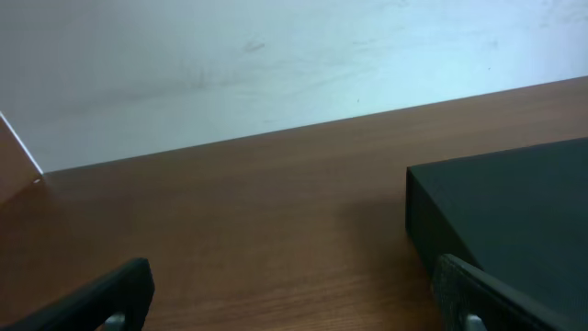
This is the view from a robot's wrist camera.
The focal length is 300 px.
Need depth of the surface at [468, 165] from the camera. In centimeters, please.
27.4 cm.
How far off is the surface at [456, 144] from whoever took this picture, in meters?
0.467 m.
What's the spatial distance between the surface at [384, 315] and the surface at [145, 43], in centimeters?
56.9 cm.
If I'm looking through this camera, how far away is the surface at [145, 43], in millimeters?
537 mm.
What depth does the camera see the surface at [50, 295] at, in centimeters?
33.5 cm.
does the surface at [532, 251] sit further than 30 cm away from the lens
No.
